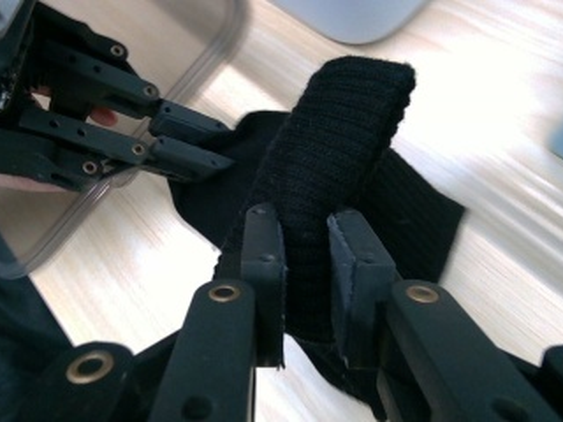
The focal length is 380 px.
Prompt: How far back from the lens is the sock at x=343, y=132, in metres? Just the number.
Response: 0.097

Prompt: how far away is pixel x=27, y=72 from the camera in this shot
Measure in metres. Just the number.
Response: 0.147

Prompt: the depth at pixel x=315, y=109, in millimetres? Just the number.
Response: 103

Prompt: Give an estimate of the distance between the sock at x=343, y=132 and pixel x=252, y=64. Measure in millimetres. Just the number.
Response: 142

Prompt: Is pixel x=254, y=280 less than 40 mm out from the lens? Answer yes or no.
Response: No

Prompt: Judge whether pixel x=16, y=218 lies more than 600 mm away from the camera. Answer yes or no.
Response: No

